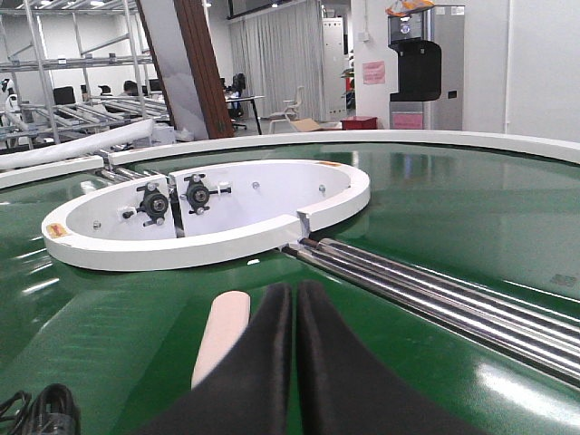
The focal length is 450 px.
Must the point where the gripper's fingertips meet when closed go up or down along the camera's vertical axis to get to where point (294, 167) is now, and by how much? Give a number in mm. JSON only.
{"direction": "up", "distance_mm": 118}

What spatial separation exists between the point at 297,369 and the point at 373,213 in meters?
0.728

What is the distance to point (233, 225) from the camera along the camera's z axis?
46.64 inches

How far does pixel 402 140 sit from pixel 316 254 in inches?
38.37

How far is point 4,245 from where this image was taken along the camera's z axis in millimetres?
818

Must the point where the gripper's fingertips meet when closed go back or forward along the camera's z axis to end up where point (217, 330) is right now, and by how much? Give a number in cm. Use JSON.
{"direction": "forward", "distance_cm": 26.3}

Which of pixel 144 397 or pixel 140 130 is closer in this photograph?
pixel 144 397

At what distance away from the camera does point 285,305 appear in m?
0.108

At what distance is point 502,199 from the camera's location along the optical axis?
831 mm

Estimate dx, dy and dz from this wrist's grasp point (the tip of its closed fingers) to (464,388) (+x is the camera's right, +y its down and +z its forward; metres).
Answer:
(0.141, 0.122, 0.246)

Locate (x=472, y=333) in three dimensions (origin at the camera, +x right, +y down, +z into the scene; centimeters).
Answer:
(17.7, 12.8, 44.0)

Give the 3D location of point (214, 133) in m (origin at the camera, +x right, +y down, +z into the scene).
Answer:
(-0.359, -0.319, 2.099)

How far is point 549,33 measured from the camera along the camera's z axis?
2956 mm

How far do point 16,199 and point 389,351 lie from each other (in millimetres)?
1097

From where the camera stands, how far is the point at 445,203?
2.767 ft

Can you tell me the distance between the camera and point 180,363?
0.435 meters

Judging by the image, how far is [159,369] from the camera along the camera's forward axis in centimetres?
42.8

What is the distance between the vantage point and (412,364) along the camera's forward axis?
0.401m

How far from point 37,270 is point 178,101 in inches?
67.03

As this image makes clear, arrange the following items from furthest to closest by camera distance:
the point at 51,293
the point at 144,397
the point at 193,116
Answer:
the point at 193,116
the point at 51,293
the point at 144,397

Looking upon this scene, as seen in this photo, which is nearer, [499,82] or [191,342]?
[191,342]

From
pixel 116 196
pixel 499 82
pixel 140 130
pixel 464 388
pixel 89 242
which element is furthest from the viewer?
pixel 499 82

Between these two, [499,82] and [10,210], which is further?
[499,82]

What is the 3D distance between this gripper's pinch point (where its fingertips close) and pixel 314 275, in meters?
0.481

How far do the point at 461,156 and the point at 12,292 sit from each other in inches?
42.66

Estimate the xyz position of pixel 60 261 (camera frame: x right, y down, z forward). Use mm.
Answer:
(-365, 95, 712)

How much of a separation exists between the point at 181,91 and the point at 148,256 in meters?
1.711
